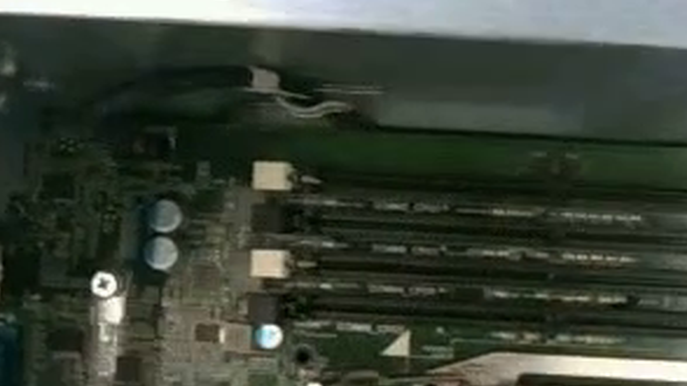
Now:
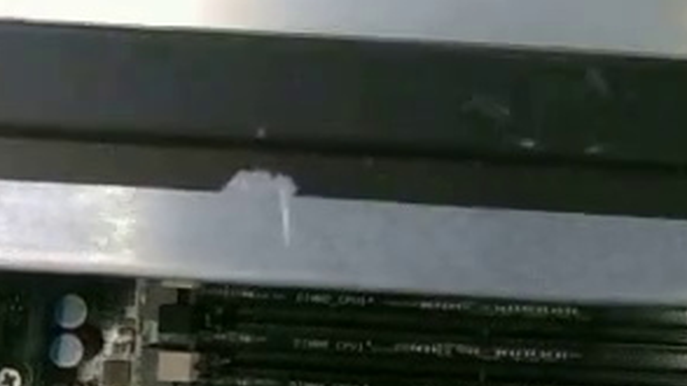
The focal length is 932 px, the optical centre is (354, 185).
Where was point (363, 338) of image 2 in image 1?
[439, 243]
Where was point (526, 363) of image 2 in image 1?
[593, 267]
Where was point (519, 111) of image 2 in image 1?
out of view
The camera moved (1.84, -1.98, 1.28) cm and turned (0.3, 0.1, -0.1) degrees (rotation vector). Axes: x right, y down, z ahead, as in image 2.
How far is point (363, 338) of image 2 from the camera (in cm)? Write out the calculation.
Match in image 1: (439, 243)
Lens distortion: small
Without the rotation = (439, 243) rotated by (-0.3, -0.1, 0.1) degrees = (437, 248)
Parallax in y = 248 - 338 = -90 px
Pixels from centre = 248 - 185 = 63 px
Depth = (focal length · move down - pixels from centre · move ahead) / parallax = (932 · (-1.98) - 63 · 1.28) / (-90) = (-1845.36 - 80.64) / (-90) = -1926 / (-90) = 21.4 cm
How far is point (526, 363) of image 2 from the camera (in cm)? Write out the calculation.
Match in image 1: (593, 267)
Lens distortion: small
Without the rotation = (593, 267) rotated by (-0.3, -0.1, 0.1) degrees = (591, 272)
Parallax in y = 272 - 363 = -91 px
Pixels from centre = 272 - 185 = 87 px
Depth = (focal length · move down - pixels from centre · move ahead) / parallax = (932 · (-1.98) - 87 · 1.28) / (-91) = (-1845.36 - 111.36) / (-91) = -1956.72 / (-91) = 21.5 cm
